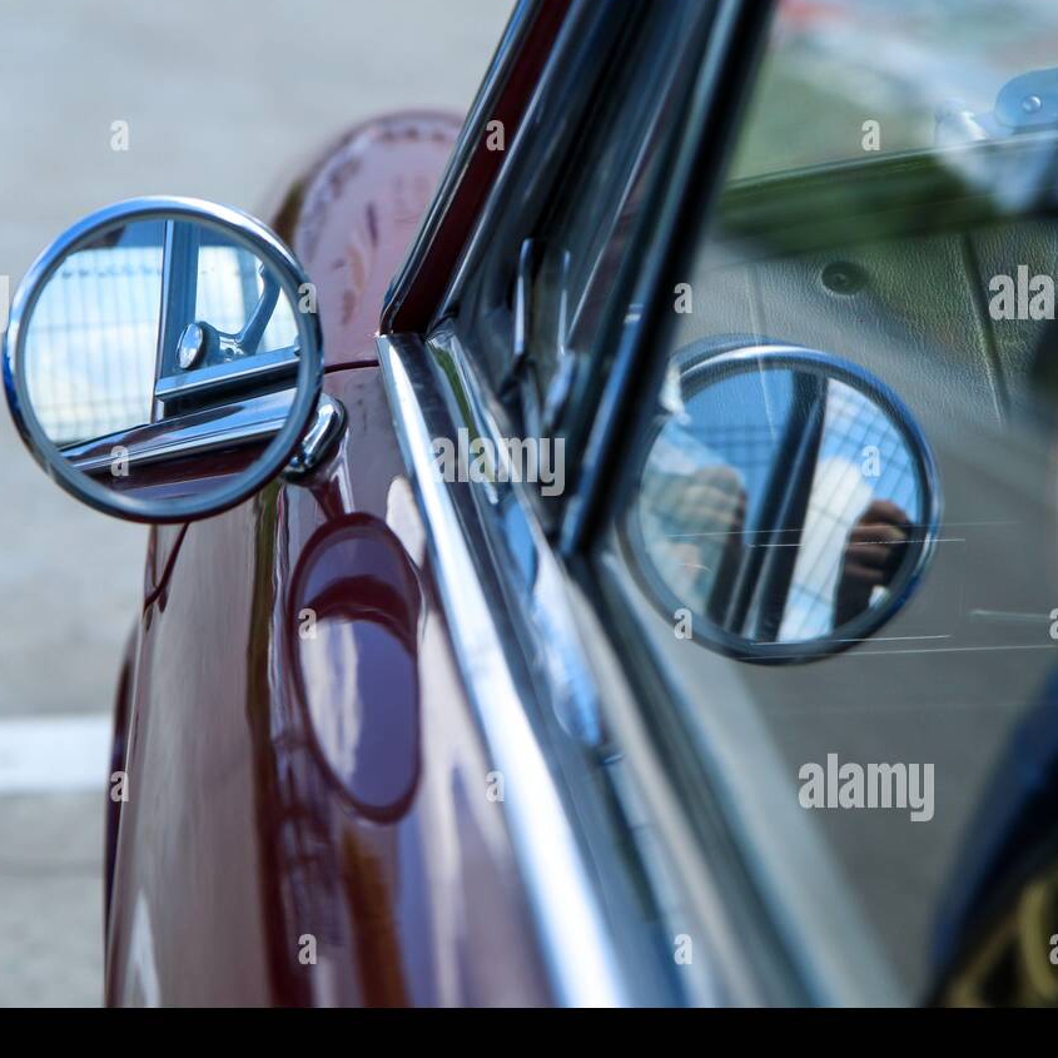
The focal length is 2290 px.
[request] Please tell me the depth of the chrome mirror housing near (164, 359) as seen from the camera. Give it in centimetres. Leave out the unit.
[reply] 82.2
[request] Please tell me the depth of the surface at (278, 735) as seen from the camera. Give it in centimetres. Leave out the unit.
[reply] 70.1
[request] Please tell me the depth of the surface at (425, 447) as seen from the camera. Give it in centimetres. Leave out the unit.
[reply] 80.0
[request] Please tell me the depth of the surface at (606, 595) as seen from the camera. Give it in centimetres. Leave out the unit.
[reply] 69.8
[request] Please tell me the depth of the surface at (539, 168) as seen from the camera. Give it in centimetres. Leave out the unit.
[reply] 83.6
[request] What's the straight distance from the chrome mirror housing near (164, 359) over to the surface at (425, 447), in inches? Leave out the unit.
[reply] 4.0
